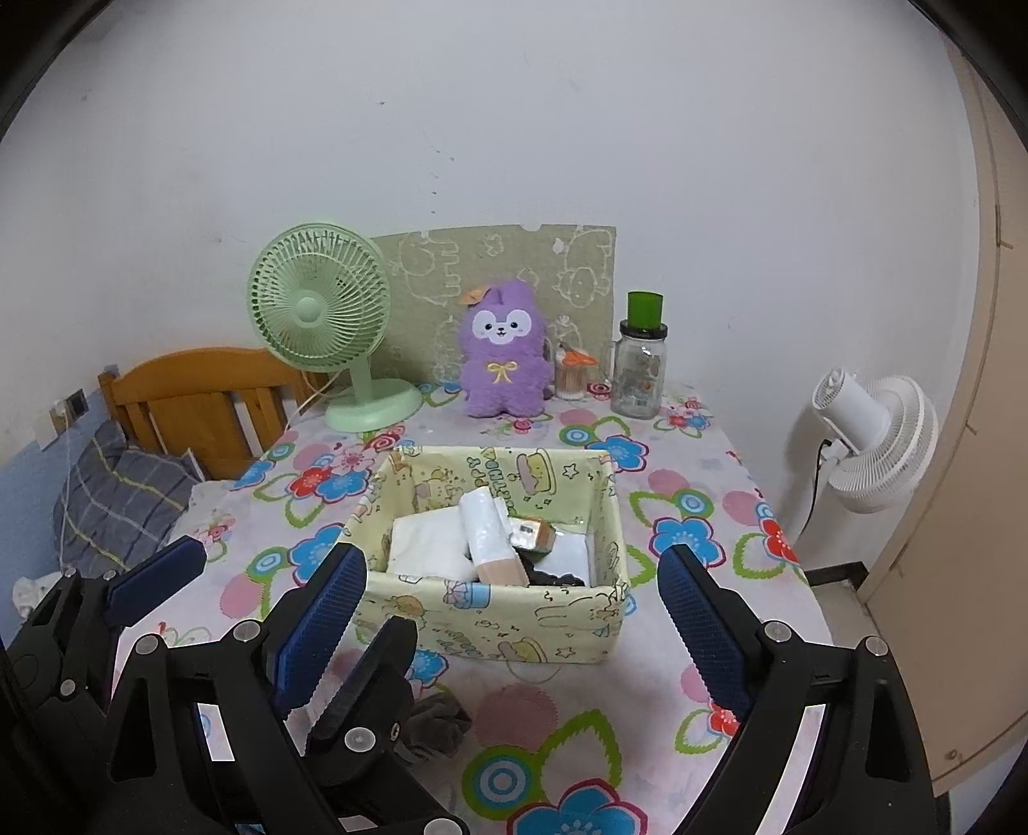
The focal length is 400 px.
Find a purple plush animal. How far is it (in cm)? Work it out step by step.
Pixel: (505, 354)
Edges: (462, 350), (543, 347)
Size in pixels = sqrt((543 - 462)**2 + (350 - 347)**2) = 81 px
Real size ~ 12.5 cm
Depth = focal length * real size / size in pixels = 400 * 12.5 / 81 = 61.7 cm
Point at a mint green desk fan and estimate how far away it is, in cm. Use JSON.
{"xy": [320, 315], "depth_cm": 44.9}
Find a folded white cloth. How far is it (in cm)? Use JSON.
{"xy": [426, 548], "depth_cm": 27.6}
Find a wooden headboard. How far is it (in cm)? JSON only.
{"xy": [192, 392], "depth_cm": 74.8}
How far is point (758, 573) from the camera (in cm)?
31.3
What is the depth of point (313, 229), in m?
0.40
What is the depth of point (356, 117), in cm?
47.7
